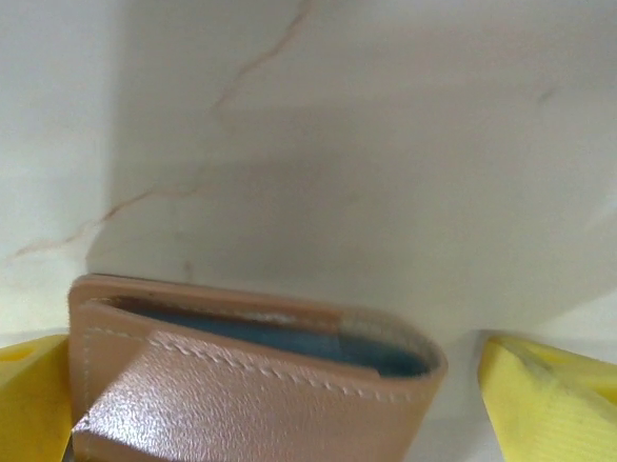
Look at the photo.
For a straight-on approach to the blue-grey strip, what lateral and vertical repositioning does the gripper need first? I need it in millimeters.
2 mm to the right and 9 mm up
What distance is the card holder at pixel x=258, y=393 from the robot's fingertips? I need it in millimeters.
Approx. 17 mm
